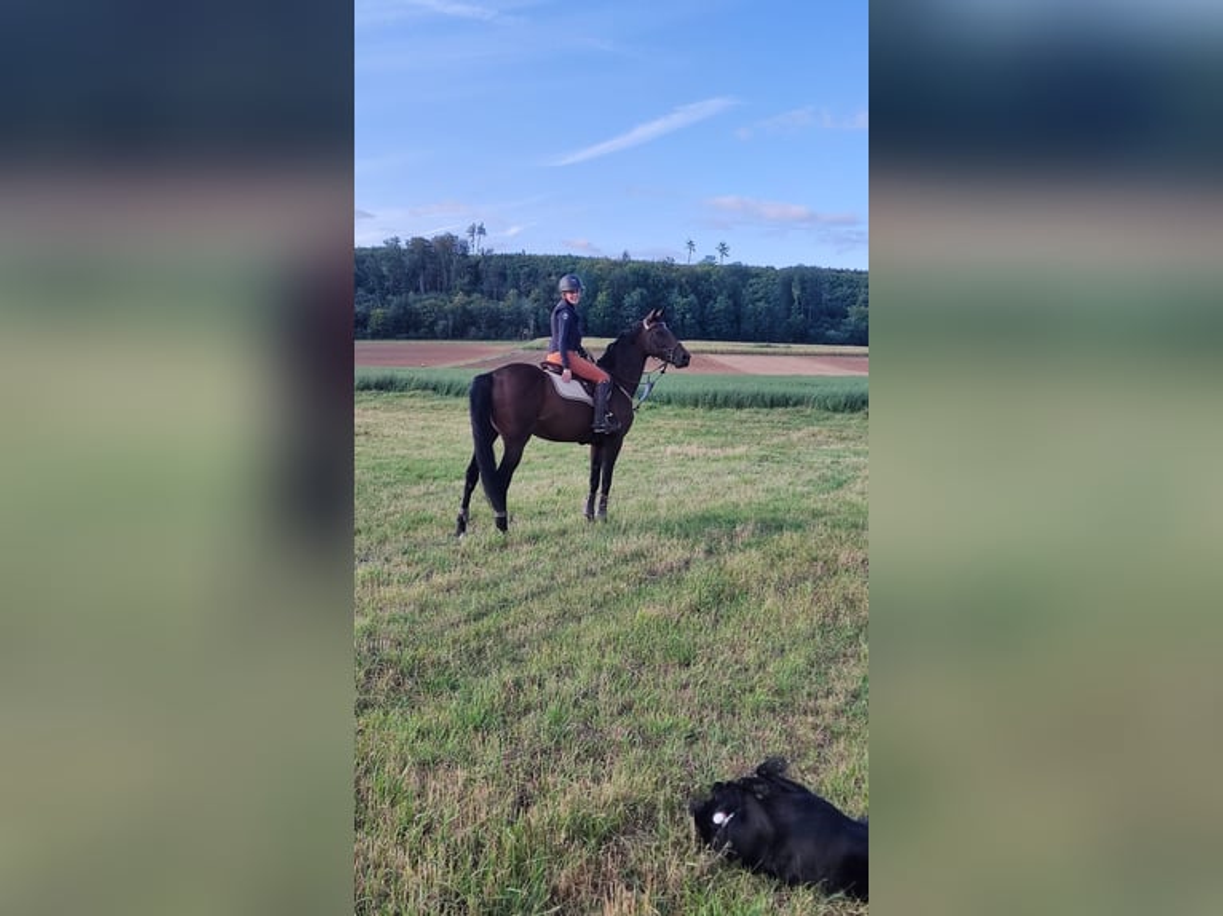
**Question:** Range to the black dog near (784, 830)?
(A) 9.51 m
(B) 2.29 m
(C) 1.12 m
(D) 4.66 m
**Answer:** (D)

